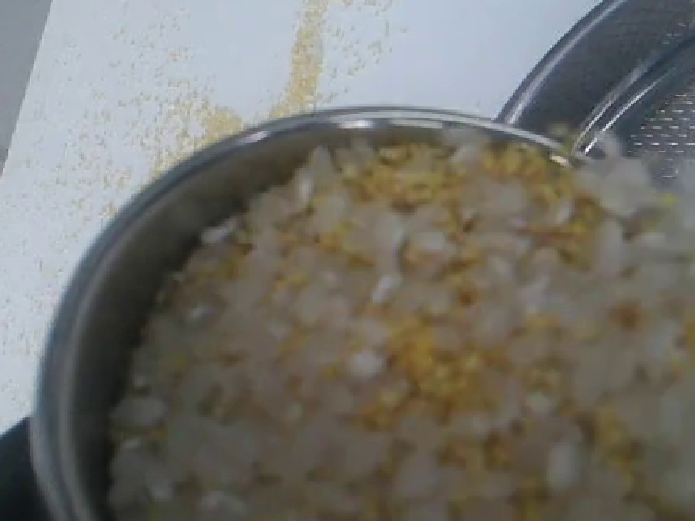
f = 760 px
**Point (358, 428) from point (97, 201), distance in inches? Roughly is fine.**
approximately 15 inches

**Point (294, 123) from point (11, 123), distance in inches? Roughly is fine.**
approximately 37 inches

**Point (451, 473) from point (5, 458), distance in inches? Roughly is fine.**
approximately 2 inches

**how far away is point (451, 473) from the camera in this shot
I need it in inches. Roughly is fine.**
approximately 3 inches

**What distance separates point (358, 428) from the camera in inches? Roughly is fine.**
approximately 3 inches

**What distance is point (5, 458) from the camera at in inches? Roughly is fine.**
approximately 3 inches

